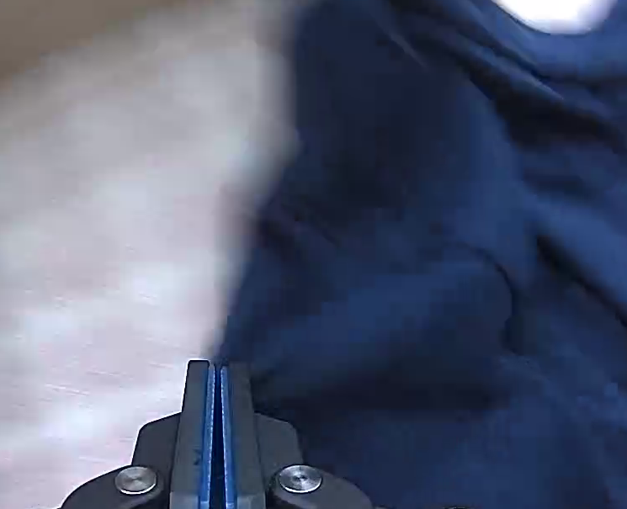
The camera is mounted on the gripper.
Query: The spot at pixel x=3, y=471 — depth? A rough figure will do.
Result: approx. 16 centimetres
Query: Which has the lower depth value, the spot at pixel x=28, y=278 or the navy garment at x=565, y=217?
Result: the navy garment at x=565, y=217
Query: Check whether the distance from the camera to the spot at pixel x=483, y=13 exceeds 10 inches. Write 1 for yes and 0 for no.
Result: 0
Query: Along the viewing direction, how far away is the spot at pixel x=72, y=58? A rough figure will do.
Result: approx. 22 centimetres
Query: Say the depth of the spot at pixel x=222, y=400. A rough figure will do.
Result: approx. 10 centimetres
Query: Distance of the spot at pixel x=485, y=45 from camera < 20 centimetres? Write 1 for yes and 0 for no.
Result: 1
